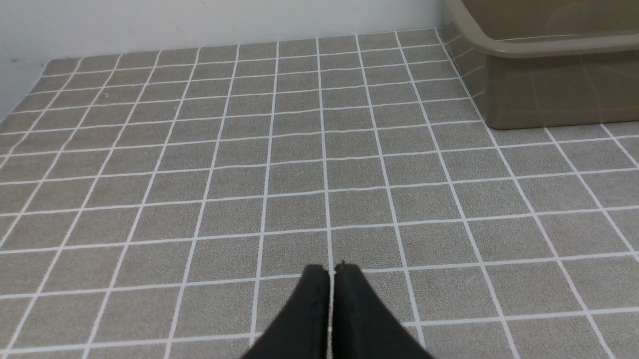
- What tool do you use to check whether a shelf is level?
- A spirit level
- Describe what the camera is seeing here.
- A grey surface marked with a grid of white lines, with a brown open container at the top right and dark gripper fingers at the bottom.
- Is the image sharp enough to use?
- Yes, reasonably sharp
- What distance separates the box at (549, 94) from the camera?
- 355 mm
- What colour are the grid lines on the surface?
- The grid lines are white.
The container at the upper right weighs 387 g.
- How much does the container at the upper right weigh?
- 387 g
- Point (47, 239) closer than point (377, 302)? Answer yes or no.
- no
